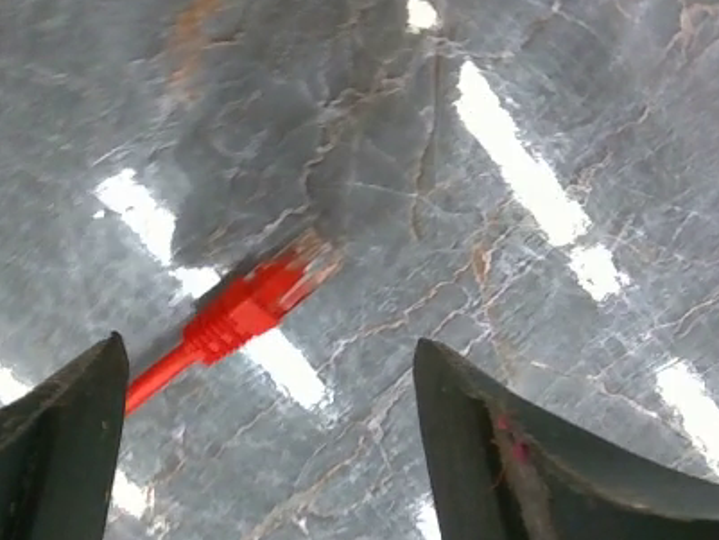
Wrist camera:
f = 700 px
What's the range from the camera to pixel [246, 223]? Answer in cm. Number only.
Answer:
17.0
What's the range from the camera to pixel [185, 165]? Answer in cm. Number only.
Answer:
16.3
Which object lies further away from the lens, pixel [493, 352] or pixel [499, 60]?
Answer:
pixel [493, 352]
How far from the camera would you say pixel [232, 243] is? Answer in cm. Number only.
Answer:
17.2
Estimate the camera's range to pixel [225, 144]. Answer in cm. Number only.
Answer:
16.2
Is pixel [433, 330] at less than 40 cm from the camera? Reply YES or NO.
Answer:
YES.
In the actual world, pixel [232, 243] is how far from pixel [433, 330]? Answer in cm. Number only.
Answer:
5.6
